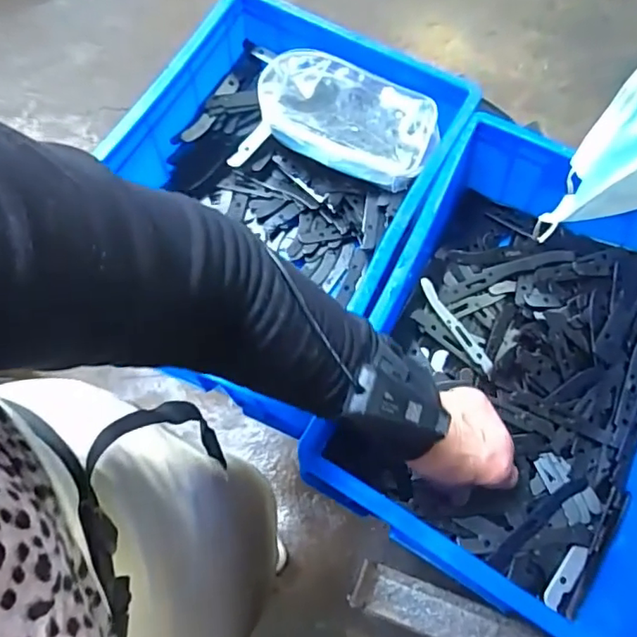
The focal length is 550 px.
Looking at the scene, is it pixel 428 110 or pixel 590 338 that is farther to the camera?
pixel 428 110

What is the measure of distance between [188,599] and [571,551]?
332 mm

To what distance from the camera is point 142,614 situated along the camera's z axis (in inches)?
13.37

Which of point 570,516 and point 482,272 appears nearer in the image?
point 570,516

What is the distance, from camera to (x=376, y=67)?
0.605 m

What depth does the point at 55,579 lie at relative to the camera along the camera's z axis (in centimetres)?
20.2

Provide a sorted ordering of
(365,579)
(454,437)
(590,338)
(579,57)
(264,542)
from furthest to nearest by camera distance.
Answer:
(579,57) → (264,542) → (590,338) → (365,579) → (454,437)

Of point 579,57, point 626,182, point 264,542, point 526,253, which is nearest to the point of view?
point 626,182

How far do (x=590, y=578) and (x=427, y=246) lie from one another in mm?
361

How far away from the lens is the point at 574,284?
0.583 meters

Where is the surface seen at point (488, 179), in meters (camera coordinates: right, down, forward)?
(0.203, -0.165, 0.633)

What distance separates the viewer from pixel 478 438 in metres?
0.433

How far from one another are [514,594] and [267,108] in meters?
0.517

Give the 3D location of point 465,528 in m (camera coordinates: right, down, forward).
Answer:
(0.136, 0.192, 0.513)

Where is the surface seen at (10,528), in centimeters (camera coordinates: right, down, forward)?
(-9.6, 6.6, 19.4)

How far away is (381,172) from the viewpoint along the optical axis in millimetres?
602

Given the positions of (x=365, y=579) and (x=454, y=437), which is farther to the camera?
(x=365, y=579)

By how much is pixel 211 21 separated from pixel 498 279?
0.416 meters

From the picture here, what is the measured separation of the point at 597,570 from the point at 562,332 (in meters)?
0.217

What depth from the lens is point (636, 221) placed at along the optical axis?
21.78 inches

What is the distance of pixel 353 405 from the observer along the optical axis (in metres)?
0.326

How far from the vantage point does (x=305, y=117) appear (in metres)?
0.598

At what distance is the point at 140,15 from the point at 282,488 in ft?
4.751
